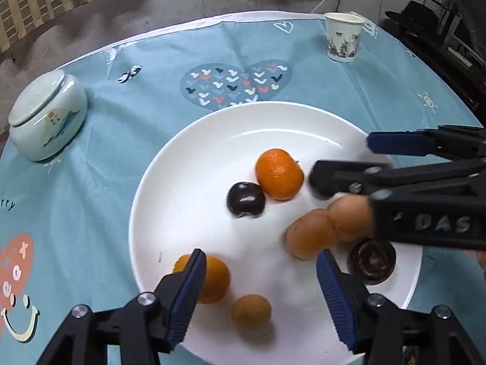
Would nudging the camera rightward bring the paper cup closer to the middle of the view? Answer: Yes.
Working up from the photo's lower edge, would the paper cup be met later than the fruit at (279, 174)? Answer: Yes.
